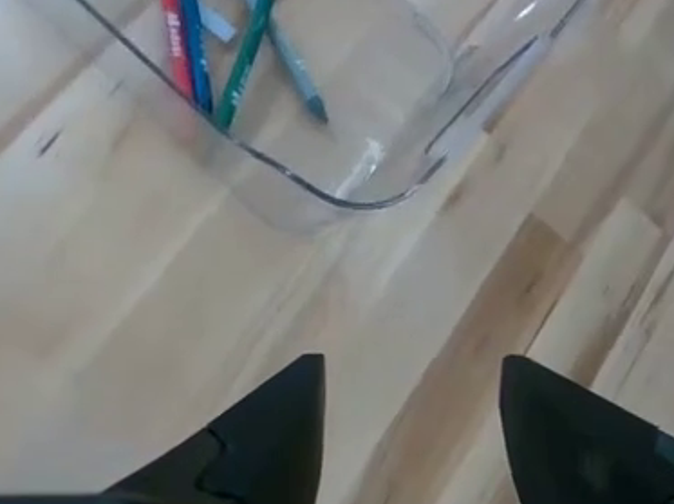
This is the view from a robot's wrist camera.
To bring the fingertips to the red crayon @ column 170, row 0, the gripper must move 4 inches to the left, 3 inches up and 9 inches forward.
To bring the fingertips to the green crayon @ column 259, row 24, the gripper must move 3 inches to the left, 3 inches up and 9 inches forward.
